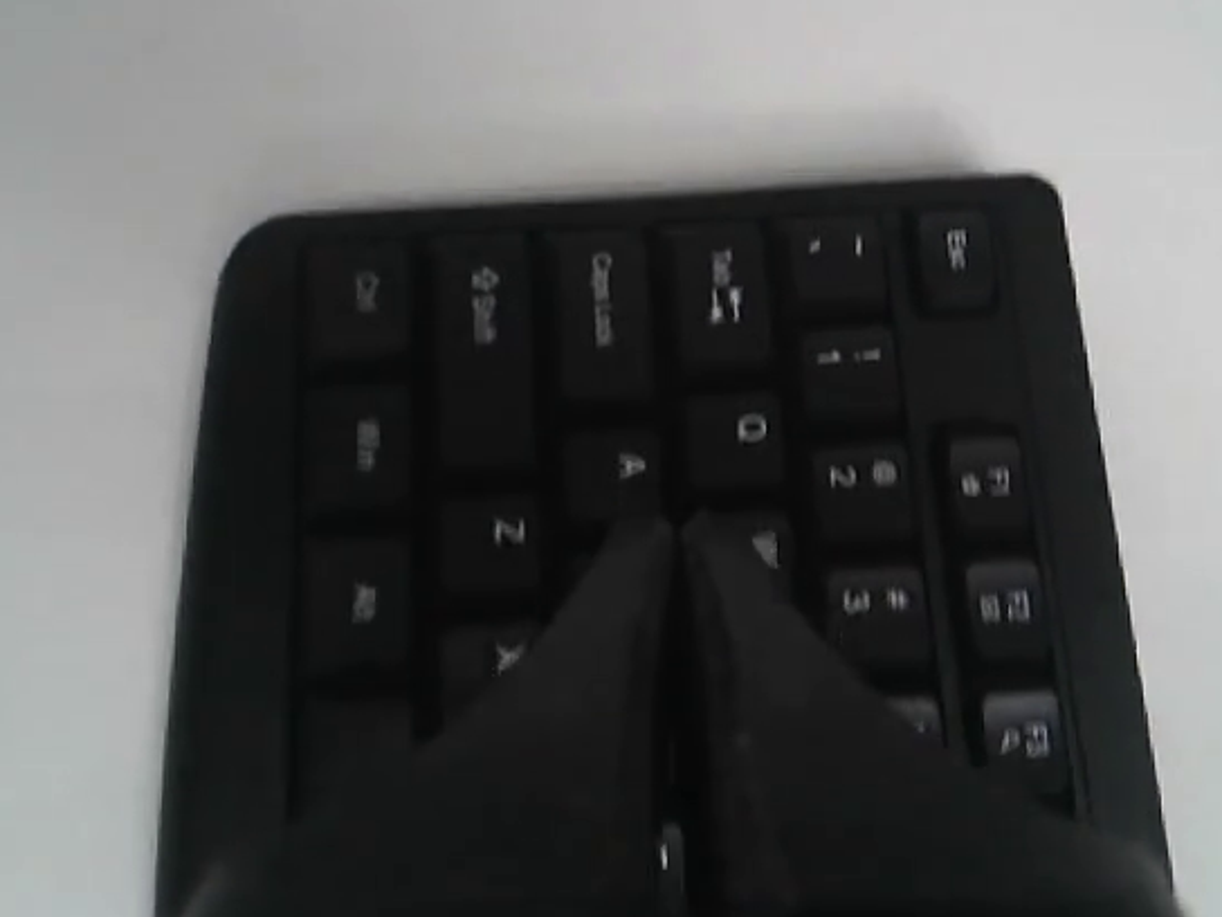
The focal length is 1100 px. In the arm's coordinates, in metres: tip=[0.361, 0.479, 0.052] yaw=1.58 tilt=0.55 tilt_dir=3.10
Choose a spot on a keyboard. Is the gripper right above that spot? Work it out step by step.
Keyboard: pixel (845, 367)
Where the gripper would land: (651, 622)
Offset right in the image: about 0.029 m
Offset up in the image: about 0.040 m
Image right, in the arm's axes = (cos(yaw), sin(yaw)) = (cos(1.58), sin(1.58)) = (-0.009, 1.000)
Image up, in the arm's axes = (-sin(yaw), cos(yaw)) = (-1.000, -0.009)
Move = offset right * image right + offset up * image up = 0.029 * (-0.009, 1.000) + 0.040 * (-1.000, -0.009) = (-0.040, 0.029) m
Target = tip + move = (0.361, 0.479) + (-0.040, 0.029) = (0.321, 0.508) m
Distance to move = sqrt((-0.040)^2 + 0.029^2) = 0.049 m
Lined up (within 0.02 m)? 0.049 >= 0.02, so no
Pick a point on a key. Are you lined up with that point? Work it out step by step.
Key: pixel (479, 270)
Where the gripper would land: (651, 622)
Offset right in the image: about -0.028 m
Offset up in the image: about 0.055 m
Image right, in the arm's axes = (cos(yaw), sin(yaw)) = (cos(1.58), sin(1.58)) = (-0.009, 1.000)
Image up, in the arm's axes = (-sin(yaw), cos(yaw)) = (-1.000, -0.009)
Move = offset right * image right + offset up * image up = -0.028 * (-0.009, 1.000) + 0.055 * (-1.000, -0.009) = (-0.055, -0.028) m
Target = tip + move = (0.361, 0.479) + (-0.055, -0.028) = (0.306, 0.451) m
Distance to move = sqrt((-0.055)^2 + (-0.028)^2) = 0.062 m
Lined up (within 0.02 m)? 0.062 >= 0.02, so no
